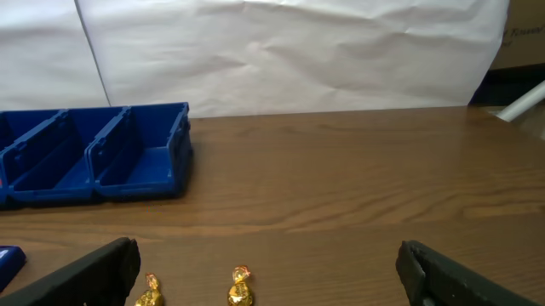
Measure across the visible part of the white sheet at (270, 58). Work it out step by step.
Physical size ≈ 80.8 cm
Edges: (99, 58), (493, 58)
Size in the image = 493 - 99 = 394 px
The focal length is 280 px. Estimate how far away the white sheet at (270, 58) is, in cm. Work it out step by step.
Distance = focal length × physical size / size in the image = 280 × 80.8 / 394 = 57.4 cm
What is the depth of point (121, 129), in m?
0.413
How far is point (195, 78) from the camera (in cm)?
56.1
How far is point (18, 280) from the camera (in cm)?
27.4
